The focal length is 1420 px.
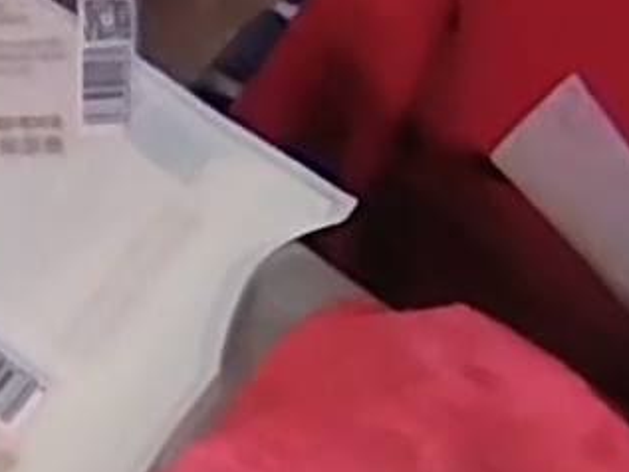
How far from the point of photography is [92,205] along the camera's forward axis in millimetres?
368

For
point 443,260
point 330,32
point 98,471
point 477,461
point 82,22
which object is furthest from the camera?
point 330,32

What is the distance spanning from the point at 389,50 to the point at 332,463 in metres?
0.20

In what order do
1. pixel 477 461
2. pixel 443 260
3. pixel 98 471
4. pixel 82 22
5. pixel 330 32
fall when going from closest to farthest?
1. pixel 477 461
2. pixel 98 471
3. pixel 82 22
4. pixel 443 260
5. pixel 330 32

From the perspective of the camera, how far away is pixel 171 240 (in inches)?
14.32

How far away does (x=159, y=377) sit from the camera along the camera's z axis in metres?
0.35

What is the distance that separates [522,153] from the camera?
0.39 metres

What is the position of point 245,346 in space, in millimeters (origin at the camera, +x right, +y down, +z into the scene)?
(-18, 28, 365)

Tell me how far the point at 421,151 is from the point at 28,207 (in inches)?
5.42

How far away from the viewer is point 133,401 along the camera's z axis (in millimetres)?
351

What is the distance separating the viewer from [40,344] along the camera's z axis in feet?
1.18

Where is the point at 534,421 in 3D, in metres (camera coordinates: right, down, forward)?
(0.047, 0.039, 0.310)

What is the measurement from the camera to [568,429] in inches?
12.19

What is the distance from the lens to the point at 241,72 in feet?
2.14

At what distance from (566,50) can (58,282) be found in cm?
14.1

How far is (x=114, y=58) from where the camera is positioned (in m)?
0.38

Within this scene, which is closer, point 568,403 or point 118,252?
point 568,403

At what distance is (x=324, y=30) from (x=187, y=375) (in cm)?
20.4

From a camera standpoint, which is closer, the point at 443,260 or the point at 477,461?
the point at 477,461

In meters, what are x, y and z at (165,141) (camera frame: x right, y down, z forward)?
(-0.039, -0.025, 0.372)

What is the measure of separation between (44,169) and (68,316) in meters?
0.04

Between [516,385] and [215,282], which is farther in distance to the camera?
[215,282]

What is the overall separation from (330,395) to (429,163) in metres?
0.15
